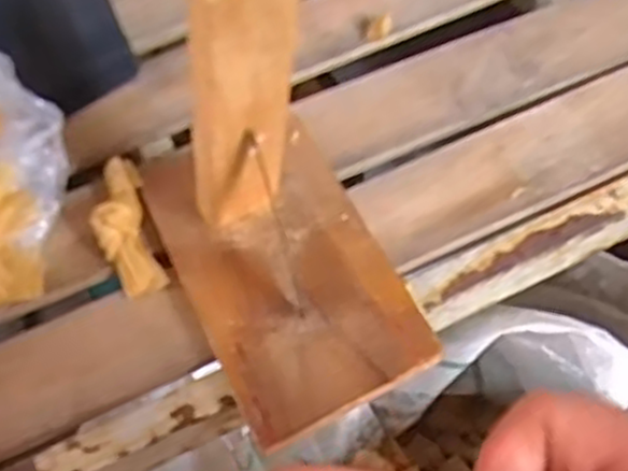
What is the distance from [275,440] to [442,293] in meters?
0.12

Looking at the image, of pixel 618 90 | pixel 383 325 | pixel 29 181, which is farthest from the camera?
pixel 618 90

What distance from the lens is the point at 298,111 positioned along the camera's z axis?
1.551ft

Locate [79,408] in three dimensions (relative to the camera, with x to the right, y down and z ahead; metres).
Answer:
(-0.116, 0.085, 0.394)

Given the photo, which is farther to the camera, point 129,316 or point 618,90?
point 618,90

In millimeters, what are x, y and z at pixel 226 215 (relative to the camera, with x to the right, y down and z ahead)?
(-47, -10, 433)

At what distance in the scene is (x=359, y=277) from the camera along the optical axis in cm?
41.6

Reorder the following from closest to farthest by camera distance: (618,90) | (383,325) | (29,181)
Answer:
(383,325) → (29,181) → (618,90)

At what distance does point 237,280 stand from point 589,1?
0.29m

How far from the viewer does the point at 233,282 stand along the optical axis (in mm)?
417

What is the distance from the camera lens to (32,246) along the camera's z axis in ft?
1.43

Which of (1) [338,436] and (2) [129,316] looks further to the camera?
(1) [338,436]

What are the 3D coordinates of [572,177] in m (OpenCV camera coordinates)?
(0.144, -0.032, 0.464)

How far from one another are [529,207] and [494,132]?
0.169ft

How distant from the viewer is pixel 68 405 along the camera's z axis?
0.39 meters

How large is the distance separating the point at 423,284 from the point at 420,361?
0.05 meters

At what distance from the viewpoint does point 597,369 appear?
43.2cm

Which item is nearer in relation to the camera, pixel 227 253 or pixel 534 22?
pixel 227 253

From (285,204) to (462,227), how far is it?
0.320 ft

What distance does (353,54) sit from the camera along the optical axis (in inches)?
20.66

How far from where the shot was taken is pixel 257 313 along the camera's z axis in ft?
1.34

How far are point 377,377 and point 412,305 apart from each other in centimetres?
4.3

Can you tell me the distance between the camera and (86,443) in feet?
1.25
